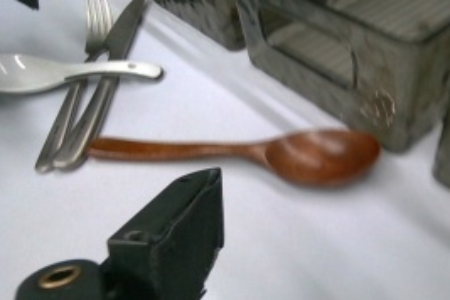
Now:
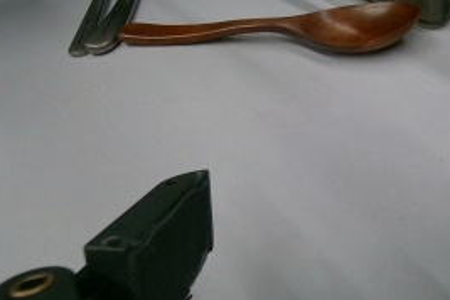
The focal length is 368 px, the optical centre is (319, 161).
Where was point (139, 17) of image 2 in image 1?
[108, 123]
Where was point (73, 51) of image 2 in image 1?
[39, 167]
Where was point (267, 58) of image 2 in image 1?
[232, 184]
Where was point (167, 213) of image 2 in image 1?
on the gripper
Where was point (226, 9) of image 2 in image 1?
[196, 117]
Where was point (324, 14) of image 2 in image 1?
[289, 144]
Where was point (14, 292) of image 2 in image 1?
on the gripper
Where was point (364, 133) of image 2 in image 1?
[323, 289]
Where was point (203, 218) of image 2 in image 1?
on the gripper
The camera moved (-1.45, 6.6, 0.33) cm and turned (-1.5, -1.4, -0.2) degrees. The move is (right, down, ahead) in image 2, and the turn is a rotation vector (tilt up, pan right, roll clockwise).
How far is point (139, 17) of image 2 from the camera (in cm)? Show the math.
In image 1: (108, 123)
Lens distortion: small
With the camera's turn undone = (108, 123) rotated by (1.5, 1.4, 0.2) degrees = (119, 113)
Shift in y = 113 - 17 = 96 px
Pixels from centre = 113 - 161 = -48 px
Depth = (focal length * move down - pixels from centre * move ahead) / shift = (368 * 6.6 - (-48) * 0.33) / 96 = (2428.8 - (-15.84)) / 96 = 2444.64 / 96 = 25.5 cm
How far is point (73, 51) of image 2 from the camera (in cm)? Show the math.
In image 1: (39, 167)
Lens distortion: small
With the camera's turn undone = (39, 167) rotated by (1.5, 1.4, 0.2) degrees = (53, 156)
Shift in y = 156 - 51 = 105 px
Pixels from centre = 156 - 161 = -5 px
Depth = (focal length * move down - pixels from centre * move ahead) / shift = (368 * 6.6 - (-5) * 0.33) / 105 = (2428.8 - (-1.65)) / 105 = 2430.45 / 105 = 23.1 cm
